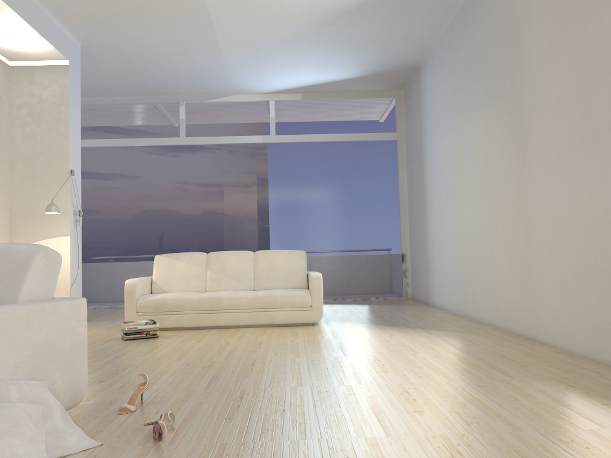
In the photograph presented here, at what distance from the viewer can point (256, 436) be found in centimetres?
221

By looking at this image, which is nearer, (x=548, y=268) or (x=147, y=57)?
(x=548, y=268)

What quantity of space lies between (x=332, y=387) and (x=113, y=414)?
1169 mm

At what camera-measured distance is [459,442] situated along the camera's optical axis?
2071 millimetres

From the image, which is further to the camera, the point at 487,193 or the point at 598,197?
the point at 487,193

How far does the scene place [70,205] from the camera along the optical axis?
6.35 m

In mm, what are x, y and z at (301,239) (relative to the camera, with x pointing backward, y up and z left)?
(-9006, -178, 66)

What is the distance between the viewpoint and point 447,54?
21.6 feet

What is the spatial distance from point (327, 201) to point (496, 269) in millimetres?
4209

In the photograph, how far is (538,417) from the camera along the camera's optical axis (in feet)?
7.76

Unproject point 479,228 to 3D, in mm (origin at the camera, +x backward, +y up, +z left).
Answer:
(-5641, 3, -1854)

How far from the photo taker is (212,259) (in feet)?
21.1

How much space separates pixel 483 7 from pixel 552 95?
5.97 ft

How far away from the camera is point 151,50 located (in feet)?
23.3

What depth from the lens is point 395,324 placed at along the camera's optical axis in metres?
5.74

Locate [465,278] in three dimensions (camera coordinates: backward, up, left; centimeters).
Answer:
(-613, -57, -186)

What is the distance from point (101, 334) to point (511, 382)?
4244 mm

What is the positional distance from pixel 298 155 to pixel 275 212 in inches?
41.4

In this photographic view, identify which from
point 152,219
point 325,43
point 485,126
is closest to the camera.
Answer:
point 485,126

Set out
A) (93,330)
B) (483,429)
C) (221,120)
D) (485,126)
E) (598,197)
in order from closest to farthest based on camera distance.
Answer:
(483,429) < (598,197) < (485,126) < (93,330) < (221,120)

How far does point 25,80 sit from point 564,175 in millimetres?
6040

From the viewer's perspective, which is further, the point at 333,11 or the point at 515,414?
the point at 333,11

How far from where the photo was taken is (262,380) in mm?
3234
